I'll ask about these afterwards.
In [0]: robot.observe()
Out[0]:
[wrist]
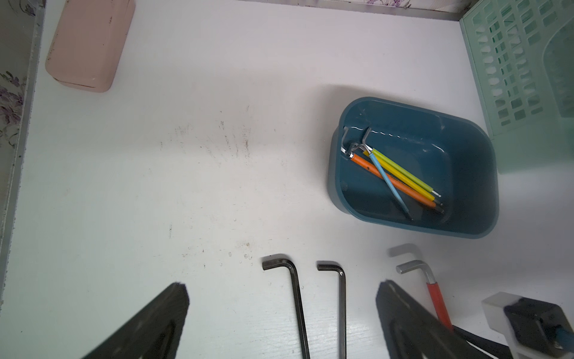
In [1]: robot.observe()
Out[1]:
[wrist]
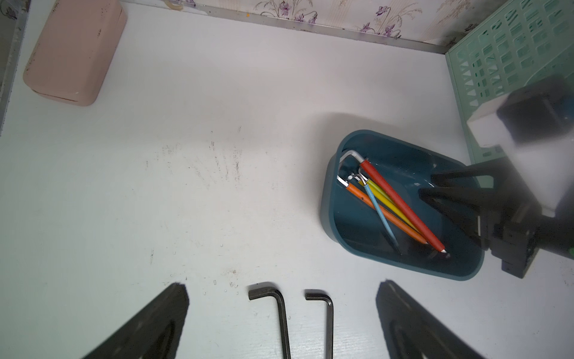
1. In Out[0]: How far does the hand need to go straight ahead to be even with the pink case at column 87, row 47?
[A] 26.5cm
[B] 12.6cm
[A] 26.5cm
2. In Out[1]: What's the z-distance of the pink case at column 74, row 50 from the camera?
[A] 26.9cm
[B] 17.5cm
[A] 26.9cm
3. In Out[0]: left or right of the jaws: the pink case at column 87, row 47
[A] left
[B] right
[A] left
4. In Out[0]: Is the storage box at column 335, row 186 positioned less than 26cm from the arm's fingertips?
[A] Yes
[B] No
[A] Yes
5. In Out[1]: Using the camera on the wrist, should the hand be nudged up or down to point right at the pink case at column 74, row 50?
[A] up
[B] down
[A] up
